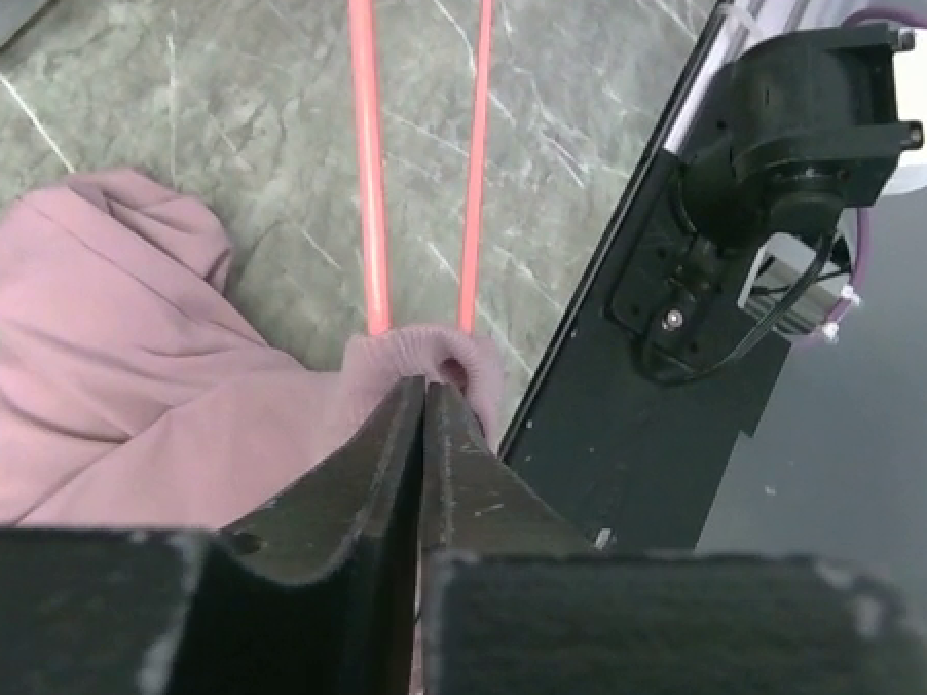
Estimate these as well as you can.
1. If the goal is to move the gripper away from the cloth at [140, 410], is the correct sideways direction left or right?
Right.
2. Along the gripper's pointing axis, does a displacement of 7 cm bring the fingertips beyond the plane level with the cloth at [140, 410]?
No.
